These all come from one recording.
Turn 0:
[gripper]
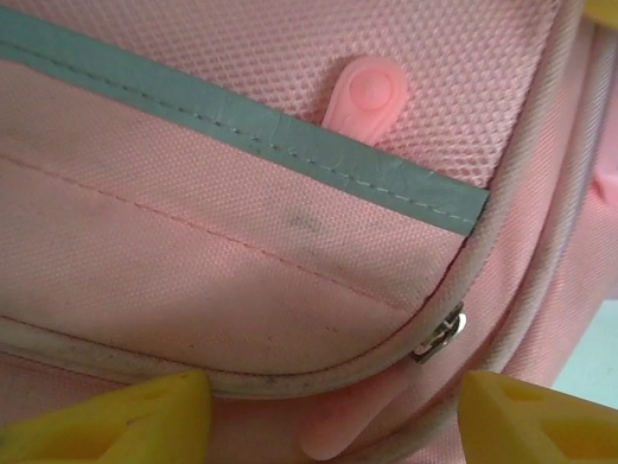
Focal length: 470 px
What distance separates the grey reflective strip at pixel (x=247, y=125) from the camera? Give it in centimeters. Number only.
9.3
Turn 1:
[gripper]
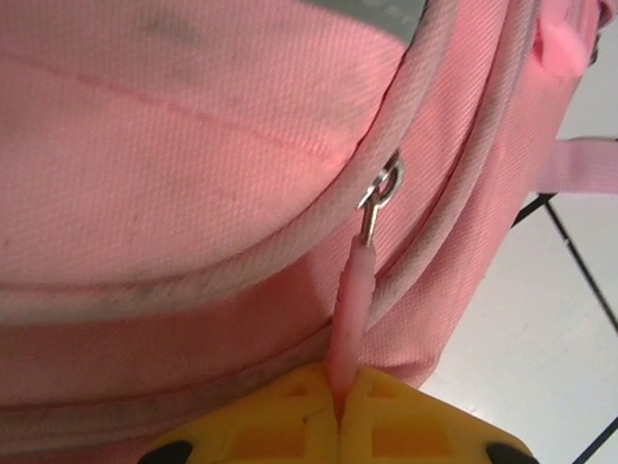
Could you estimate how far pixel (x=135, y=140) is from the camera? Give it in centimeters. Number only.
7.4
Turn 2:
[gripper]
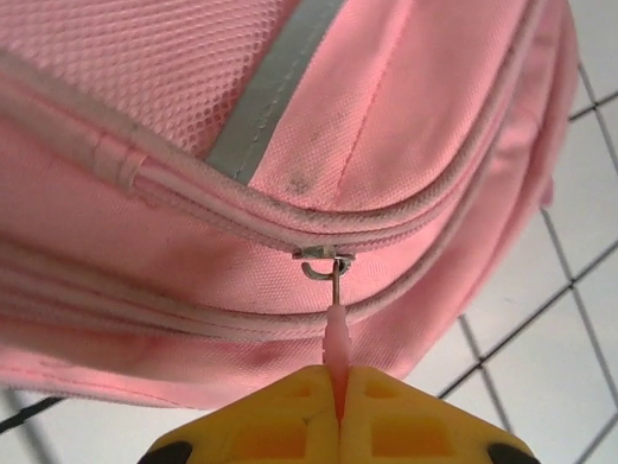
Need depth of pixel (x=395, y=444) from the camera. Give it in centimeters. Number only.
7.3
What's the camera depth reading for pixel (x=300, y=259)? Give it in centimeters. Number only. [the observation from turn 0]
10.1
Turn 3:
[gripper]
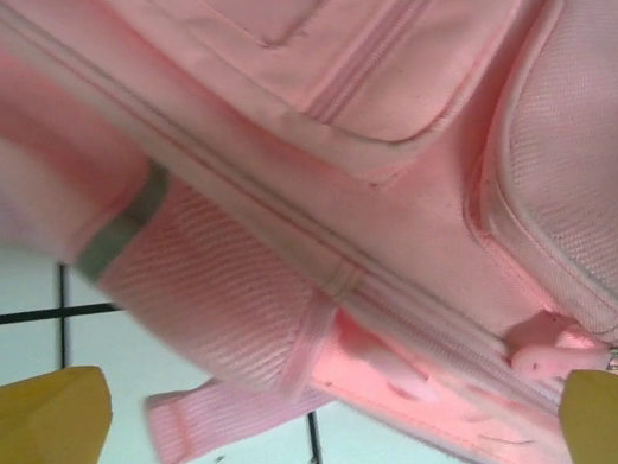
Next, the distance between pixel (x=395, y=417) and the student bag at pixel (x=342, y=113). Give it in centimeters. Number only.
11.6
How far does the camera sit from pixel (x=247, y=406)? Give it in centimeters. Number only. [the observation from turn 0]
11.0
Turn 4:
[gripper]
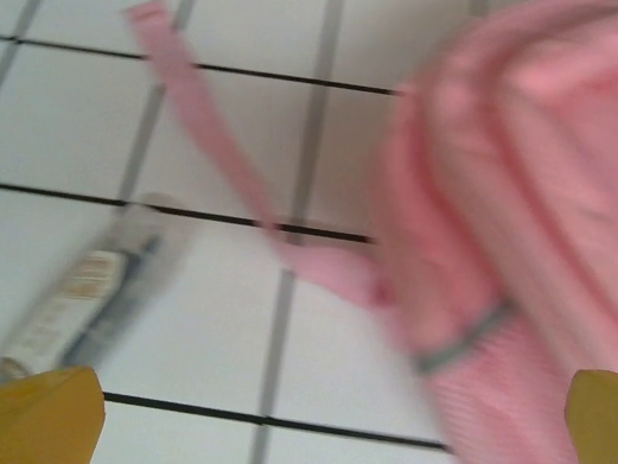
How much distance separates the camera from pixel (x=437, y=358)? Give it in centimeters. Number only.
18.4
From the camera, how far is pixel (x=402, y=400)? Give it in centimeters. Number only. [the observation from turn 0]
11.4
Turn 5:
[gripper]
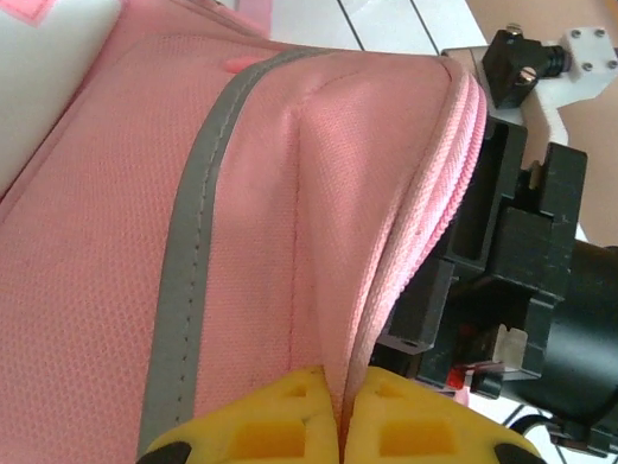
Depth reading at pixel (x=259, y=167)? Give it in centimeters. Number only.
13.0
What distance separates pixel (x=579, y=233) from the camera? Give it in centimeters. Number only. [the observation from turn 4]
16.8
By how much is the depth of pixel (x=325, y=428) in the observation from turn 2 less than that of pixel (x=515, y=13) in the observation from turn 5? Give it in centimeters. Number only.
47.7
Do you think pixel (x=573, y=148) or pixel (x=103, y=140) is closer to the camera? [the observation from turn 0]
pixel (x=103, y=140)
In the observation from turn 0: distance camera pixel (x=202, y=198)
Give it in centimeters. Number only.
9.6
